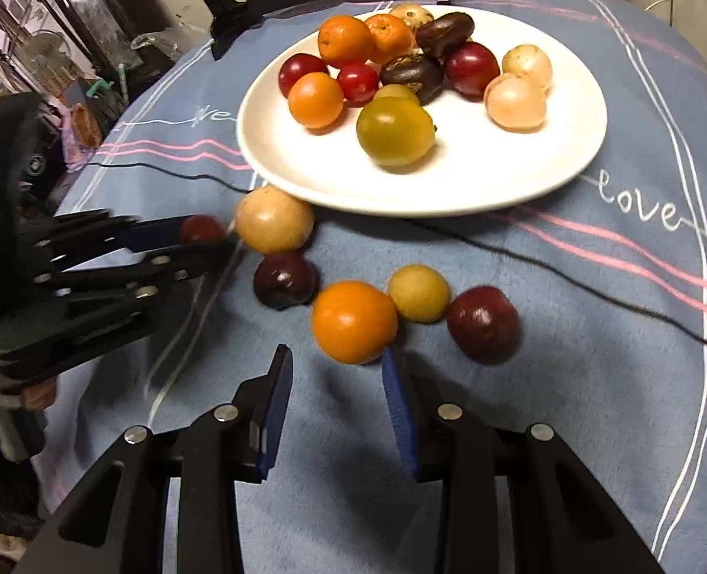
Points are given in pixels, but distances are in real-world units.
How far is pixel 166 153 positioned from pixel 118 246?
0.17m

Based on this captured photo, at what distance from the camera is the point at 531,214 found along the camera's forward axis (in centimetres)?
14.3

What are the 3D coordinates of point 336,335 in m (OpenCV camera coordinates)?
(-0.007, 0.019, 0.121)

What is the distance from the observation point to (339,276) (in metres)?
0.16

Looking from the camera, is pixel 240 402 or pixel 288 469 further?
pixel 288 469

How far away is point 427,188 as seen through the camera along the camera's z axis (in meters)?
0.16

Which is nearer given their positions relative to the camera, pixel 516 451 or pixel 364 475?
pixel 516 451

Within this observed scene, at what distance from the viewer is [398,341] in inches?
5.59

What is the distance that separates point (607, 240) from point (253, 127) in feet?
0.75

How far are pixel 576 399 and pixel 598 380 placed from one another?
0.01 meters

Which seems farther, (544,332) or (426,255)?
(426,255)

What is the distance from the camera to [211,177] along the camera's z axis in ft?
0.70

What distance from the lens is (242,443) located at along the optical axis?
7.0 centimetres

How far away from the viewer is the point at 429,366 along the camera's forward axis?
0.13 m

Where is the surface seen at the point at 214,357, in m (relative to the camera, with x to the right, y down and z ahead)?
(-0.078, 0.041, 0.163)

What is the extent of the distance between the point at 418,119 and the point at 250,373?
15.7cm

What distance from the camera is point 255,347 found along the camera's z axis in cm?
16.0

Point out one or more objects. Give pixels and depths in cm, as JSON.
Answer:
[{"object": "orange", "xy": [355, 322], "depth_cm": 11.9}]
